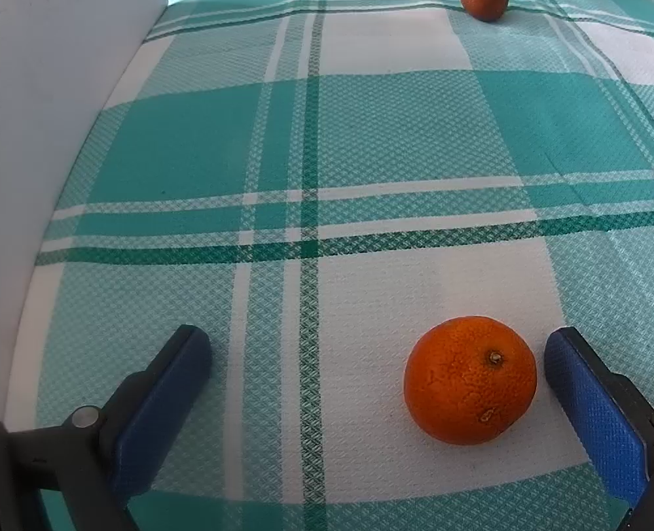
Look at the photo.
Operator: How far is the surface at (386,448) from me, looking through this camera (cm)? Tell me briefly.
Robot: The depth of the surface at (386,448) is 10 centimetres.
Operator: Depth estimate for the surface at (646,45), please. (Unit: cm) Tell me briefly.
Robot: Measured from the camera, the surface at (646,45) is 19 centimetres away.
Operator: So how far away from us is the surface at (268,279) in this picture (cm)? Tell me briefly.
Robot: The camera sees the surface at (268,279) at a depth of 13 centimetres.
